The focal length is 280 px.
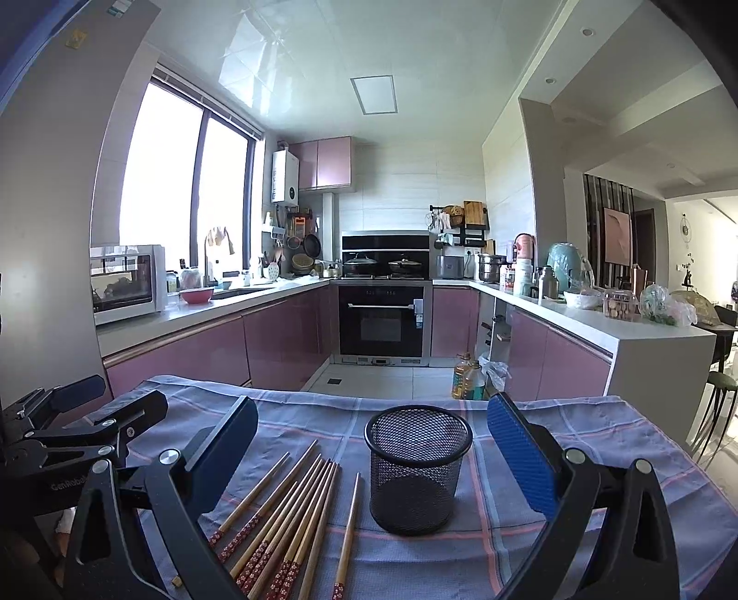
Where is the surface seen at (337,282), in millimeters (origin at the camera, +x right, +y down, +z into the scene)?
(-291, -324, 2483)

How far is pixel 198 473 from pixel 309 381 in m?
2.11

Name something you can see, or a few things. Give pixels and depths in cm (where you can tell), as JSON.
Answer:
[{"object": "black mesh holder", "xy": [417, 470]}, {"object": "built-in oven", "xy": [382, 320], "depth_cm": 249.6}]

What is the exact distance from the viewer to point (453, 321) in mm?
2402

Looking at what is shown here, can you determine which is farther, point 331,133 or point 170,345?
point 331,133

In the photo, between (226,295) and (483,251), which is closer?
(226,295)

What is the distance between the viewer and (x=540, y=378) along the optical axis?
93.4cm

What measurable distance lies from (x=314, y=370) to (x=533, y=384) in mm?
1660

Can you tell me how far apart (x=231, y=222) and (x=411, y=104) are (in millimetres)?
1789

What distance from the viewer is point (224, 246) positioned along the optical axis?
1.45 m

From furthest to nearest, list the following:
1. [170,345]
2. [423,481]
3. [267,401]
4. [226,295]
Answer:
[226,295], [170,345], [267,401], [423,481]

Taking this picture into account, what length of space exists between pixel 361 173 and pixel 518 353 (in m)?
2.48

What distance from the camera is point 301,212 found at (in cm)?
284.2

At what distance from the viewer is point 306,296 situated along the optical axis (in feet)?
6.71

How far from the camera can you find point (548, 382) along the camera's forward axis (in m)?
0.86

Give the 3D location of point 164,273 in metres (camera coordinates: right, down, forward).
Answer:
(-0.778, -0.172, 0.852)

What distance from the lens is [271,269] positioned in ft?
7.65

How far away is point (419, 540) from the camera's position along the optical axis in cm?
18.9
